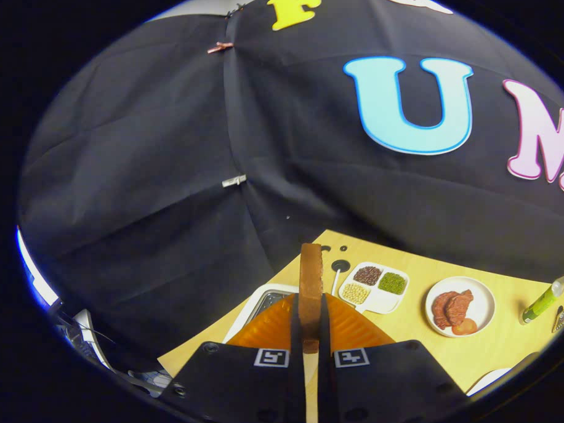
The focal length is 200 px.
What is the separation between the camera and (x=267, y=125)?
699 mm

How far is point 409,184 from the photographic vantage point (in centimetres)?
46.8

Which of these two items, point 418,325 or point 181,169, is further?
point 181,169

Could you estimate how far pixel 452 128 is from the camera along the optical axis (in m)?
0.304

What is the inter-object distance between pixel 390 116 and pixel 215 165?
0.645 meters

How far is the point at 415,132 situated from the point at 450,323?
529 mm

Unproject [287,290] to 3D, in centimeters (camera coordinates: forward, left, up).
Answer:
(31.9, -0.5, -15.3)

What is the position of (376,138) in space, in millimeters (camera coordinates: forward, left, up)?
(465, -244, 230)

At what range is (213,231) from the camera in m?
0.798

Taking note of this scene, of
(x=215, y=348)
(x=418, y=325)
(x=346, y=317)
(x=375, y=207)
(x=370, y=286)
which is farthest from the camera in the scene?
(x=375, y=207)

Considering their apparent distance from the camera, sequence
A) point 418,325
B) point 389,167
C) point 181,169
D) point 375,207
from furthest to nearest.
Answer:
1. point 181,169
2. point 375,207
3. point 389,167
4. point 418,325

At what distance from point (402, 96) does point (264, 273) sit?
3.427 feet

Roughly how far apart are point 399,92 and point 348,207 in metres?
0.456

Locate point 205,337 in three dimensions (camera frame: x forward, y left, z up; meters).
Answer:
(0.384, 0.207, -0.350)

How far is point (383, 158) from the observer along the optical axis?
488 millimetres

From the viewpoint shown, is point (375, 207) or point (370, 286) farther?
point (375, 207)

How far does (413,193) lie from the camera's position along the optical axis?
1.548 ft

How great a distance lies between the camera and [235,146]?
78.6cm

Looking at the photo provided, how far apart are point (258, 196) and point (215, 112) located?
1.498ft

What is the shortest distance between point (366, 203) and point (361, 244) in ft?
0.522

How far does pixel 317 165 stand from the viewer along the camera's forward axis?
2.161 feet

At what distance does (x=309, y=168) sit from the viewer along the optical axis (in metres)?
0.687

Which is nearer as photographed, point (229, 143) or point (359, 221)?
point (359, 221)
